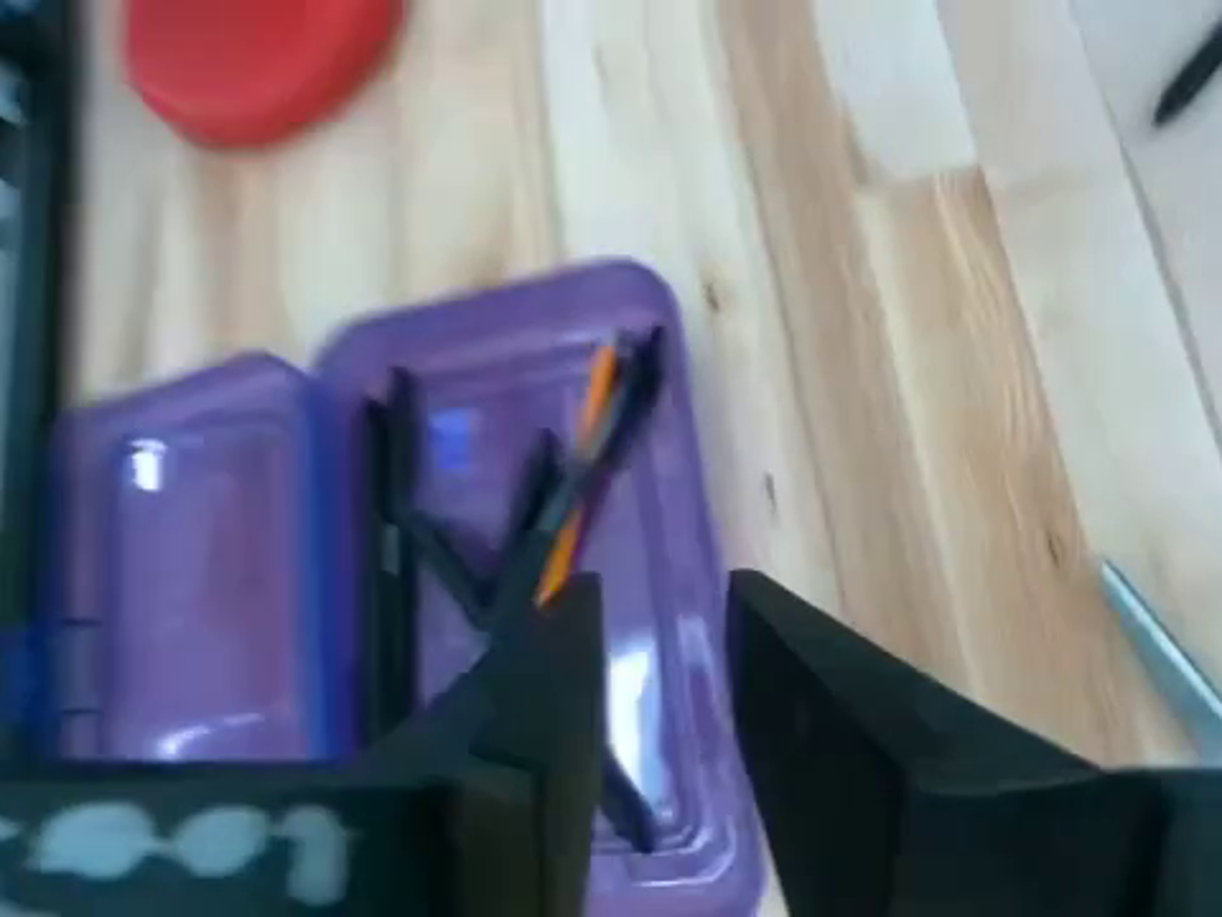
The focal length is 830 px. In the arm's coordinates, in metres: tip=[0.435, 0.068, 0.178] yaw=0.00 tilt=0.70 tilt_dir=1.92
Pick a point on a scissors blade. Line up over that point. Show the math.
Scissors blade: at (1215, 729)
Where the gripper would land: (776, 678)
Gap right in the image ≈ 0.124 m
Gap up in the image ≈ -0.017 m
Image right, in the arm's axes = (cos(yaw), sin(yaw)) = (cos(0.00), sin(0.00)) = (1.000, 0.000)
Image up, in the arm's axes = (-sin(yaw), cos(yaw)) = (0.000, 1.000)
Move = gap right * image right + gap up * image up = 0.124 * (1.000, 0.000) + (-0.017) * (0.000, 1.000) = (0.124, -0.017) m
Goal = tip + move = (0.435, 0.068) + (0.124, -0.017) = (0.559, 0.051) m
Distance to move = sqrt(0.124^2 + (-0.017)^2) = 0.125 m
Lined up before the move (within 0.02 m)? 0.125 >= 0.02, so no
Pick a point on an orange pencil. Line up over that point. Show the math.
Orange pencil: at (604, 360)
Where the gripper would land: (776, 678)
Gap right in the image ≈ -0.054 m
Gap up in the image ≈ 0.113 m
Image right, in the arm's axes = (cos(yaw), sin(yaw)) = (cos(0.00), sin(0.00)) = (1.000, 0.000)
Image up, in the arm's axes = (-sin(yaw), cos(yaw)) = (0.000, 1.000)
Move = gap right * image right + gap up * image up = -0.054 * (1.000, 0.000) + 0.113 * (0.000, 1.000) = (-0.054, 0.113) m
Goal = tip + move = (0.435, 0.068) + (-0.054, 0.113) = (0.381, 0.181) m
Distance to move = sqrt((-0.054)^2 + 0.113^2) = 0.125 m
Lined up before the move (within 0.02 m)? 0.125 >= 0.02, so no
